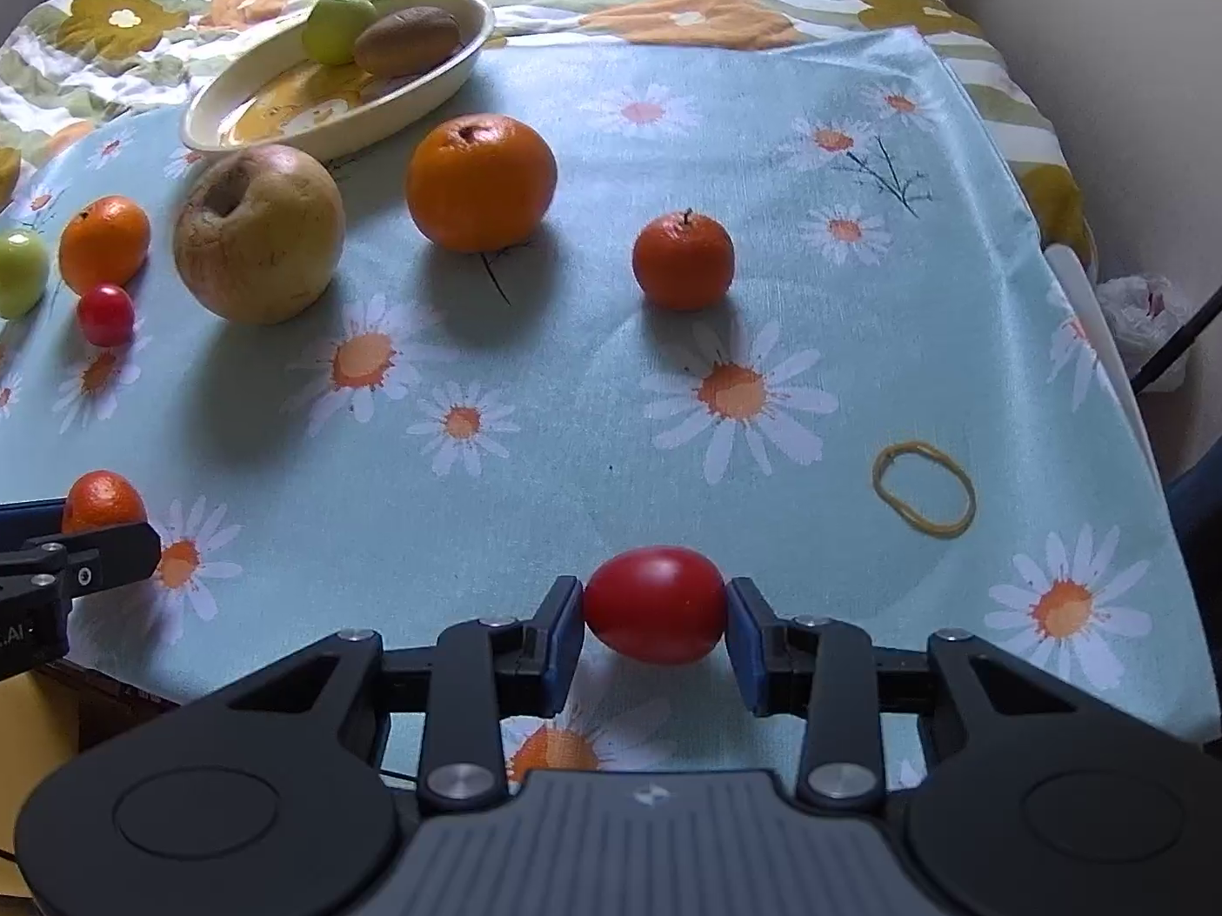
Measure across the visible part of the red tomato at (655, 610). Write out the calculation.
True size ≈ 2.6 cm
Opposite edges: (655, 545), (655, 665)
Size in the image = 665 - 545 = 120 px
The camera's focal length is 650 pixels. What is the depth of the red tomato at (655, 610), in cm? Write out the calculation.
Distance from the camera = focal length * true size / size in the image = 650 * 2.6 / 120 = 14.1 cm
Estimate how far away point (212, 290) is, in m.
0.19
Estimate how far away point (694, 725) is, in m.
0.15
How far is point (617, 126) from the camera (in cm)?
29.6
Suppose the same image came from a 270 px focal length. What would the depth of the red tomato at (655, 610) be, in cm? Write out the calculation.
Distance from the camera = focal length * true size / size in the image = 270 * 2.6 / 120 = 5.8 cm
